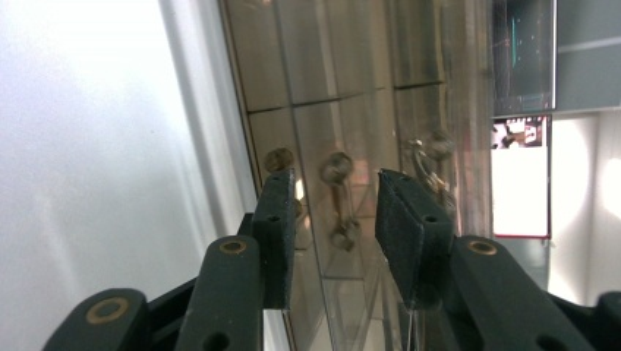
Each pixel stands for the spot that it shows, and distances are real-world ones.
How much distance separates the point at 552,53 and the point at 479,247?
210.5 cm

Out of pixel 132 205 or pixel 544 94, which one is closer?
pixel 132 205

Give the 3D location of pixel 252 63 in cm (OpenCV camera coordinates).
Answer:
(-2.6, -5.0, 14.3)

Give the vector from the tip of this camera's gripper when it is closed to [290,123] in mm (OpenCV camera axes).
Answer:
(-18, -30, 35)

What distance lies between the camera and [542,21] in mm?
1622

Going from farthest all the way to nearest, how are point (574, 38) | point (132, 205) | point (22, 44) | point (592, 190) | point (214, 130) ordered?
point (592, 190)
point (574, 38)
point (214, 130)
point (132, 205)
point (22, 44)

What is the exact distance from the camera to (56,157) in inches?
3.06

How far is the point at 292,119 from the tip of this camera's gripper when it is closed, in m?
0.050

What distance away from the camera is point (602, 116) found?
2166 mm

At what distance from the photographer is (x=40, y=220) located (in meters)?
0.074

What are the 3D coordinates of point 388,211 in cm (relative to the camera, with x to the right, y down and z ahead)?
(2.3, 1.1, 9.5)

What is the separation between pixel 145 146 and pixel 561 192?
3.027 meters

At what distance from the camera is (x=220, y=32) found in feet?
0.457

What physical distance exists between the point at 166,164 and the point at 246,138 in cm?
4.8

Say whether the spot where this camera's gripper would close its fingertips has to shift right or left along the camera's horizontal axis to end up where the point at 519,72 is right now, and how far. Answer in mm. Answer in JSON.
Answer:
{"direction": "right", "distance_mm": 1125}

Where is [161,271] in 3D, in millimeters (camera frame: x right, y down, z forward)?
(-49, 32, 106)

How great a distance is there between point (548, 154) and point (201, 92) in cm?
206.7

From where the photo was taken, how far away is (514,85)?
173.3 centimetres

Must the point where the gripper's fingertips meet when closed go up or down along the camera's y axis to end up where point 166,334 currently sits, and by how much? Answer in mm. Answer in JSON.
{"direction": "down", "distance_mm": 24}

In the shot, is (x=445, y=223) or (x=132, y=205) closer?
(x=445, y=223)

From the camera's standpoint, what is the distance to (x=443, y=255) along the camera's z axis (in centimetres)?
7.5

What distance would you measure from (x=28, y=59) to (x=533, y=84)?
211.5 cm

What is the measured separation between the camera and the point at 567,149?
229.2 cm

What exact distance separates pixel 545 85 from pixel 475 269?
6.868 feet

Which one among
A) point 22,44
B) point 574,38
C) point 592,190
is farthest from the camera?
point 592,190

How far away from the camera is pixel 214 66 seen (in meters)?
0.135
